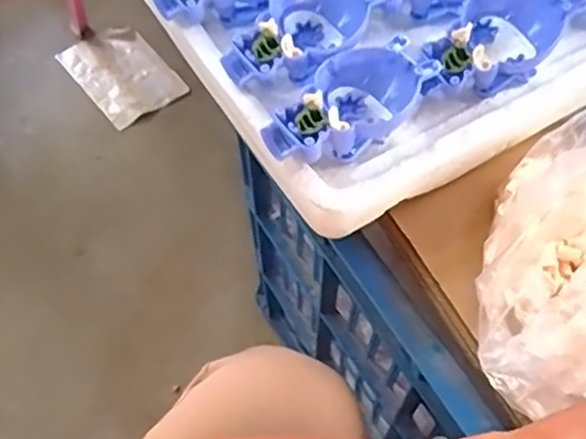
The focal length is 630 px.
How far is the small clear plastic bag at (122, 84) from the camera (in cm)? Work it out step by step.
Edges: (91, 35), (157, 110)
True span ≈ 16.3 cm
Apparent span = √((157 - 91)² + (110 - 35)²) = 100 px
Depth = focal length × true span / apparent span = 630 × 16.3 / 100 = 102.7 cm
